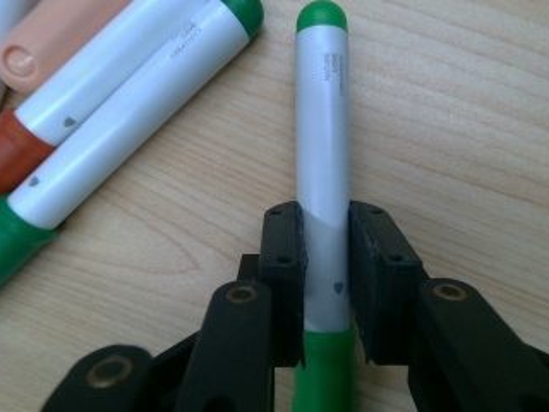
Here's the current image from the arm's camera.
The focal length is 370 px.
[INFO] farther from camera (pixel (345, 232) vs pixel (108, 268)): Pixel (108, 268)
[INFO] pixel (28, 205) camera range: 10.4 centimetres
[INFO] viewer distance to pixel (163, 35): 10.6 centimetres
